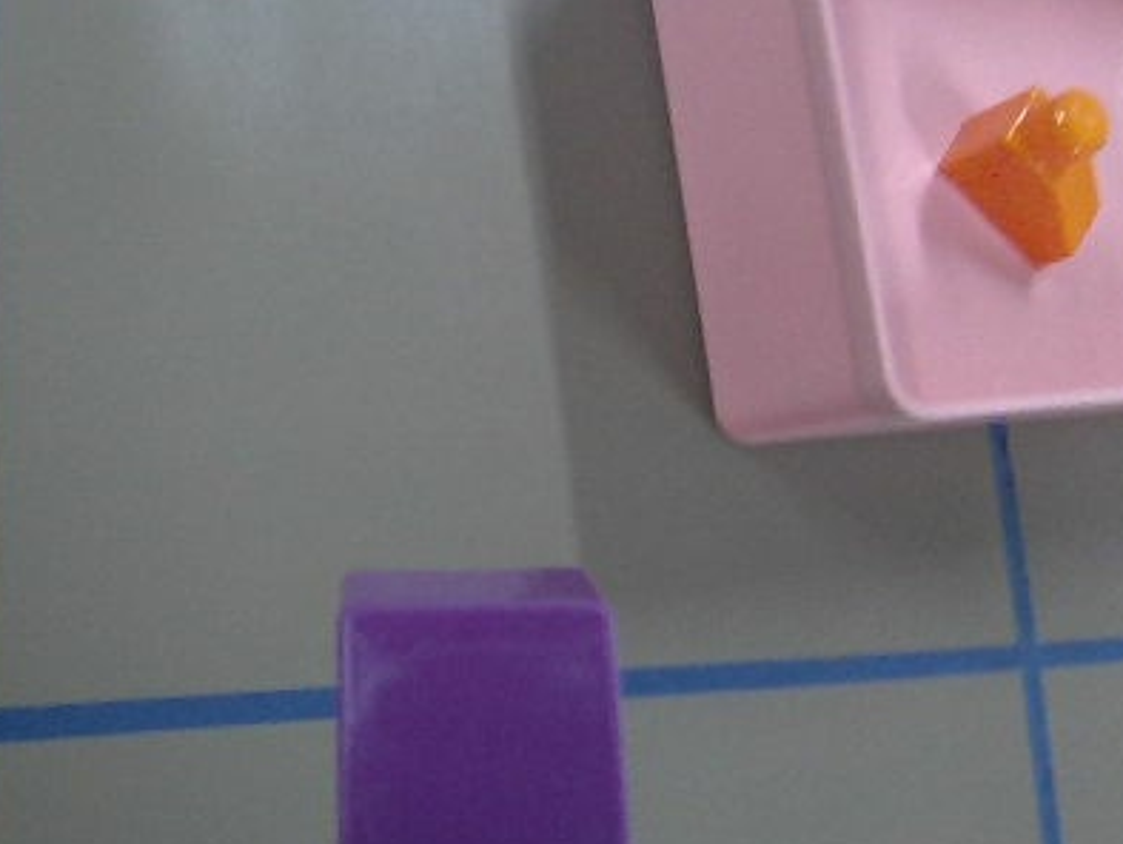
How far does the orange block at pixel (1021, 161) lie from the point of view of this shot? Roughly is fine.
52 centimeters.
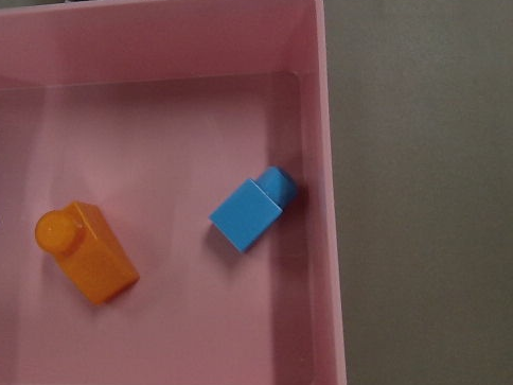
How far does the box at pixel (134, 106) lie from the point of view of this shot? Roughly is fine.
38 centimeters.
